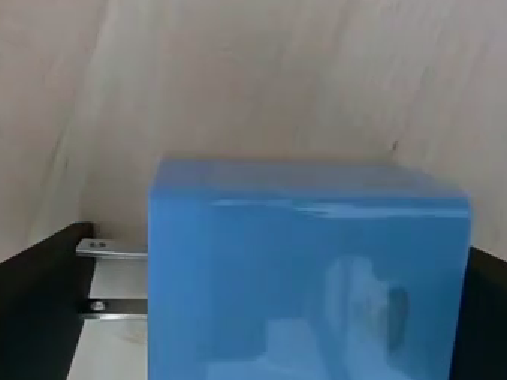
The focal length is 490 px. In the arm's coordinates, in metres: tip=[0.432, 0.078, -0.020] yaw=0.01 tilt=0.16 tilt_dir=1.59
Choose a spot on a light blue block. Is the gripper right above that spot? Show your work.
Light blue block: pixel (308, 289)
Spot straight below the gripper: (244, 245)
Error right in the image ≈ 0.007 m
Error up in the image ≈ 0.006 m, ignoring height (the point only appears below the landing spot because of the viewpoint)
Image right, in the arm's axes = (cos(yaw), sin(yaw)) = (cos(0.01), sin(0.01)) = (1.000, 0.010)
Image up, in the arm's axes = (-sin(yaw), cos(yaw)) = (-0.010, 1.000)
Move = error right * image right + error up * image up = 0.007 * (1.000, 0.010) + 0.006 * (-0.010, 1.000) = (0.007, 0.006) m
New position = tip + move = (0.432, 0.078) + (0.007, 0.006) = (0.439, 0.084) m
Length of the move = sqrt(0.007^2 + 0.006^2) = 0.009 m
Lined up (within 0.02 m)? 0.009 < 0.02, so yes
